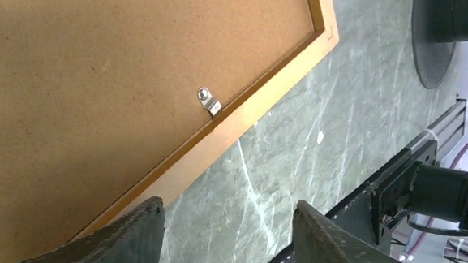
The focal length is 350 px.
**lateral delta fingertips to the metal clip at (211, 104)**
left 0.4in

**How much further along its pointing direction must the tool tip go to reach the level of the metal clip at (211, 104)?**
2.2in

